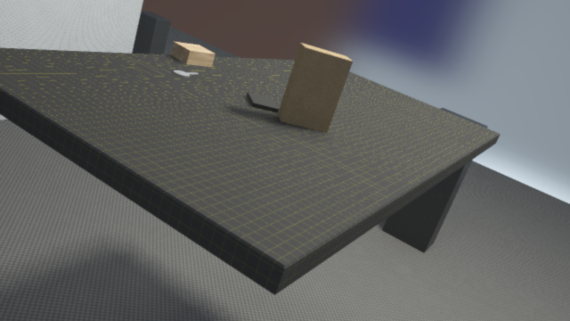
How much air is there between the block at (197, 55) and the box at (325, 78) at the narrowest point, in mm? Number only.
244
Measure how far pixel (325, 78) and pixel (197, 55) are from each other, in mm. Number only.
306
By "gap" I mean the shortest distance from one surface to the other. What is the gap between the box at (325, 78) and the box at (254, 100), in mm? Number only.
11
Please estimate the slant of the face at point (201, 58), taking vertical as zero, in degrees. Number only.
0
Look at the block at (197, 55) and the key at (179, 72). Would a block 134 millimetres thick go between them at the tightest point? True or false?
False.
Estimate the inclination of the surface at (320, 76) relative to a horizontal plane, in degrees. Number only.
90
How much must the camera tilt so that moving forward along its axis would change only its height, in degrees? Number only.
71
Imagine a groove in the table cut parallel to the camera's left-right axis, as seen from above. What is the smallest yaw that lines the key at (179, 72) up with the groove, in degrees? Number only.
58
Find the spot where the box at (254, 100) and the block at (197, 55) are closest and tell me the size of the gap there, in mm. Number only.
162
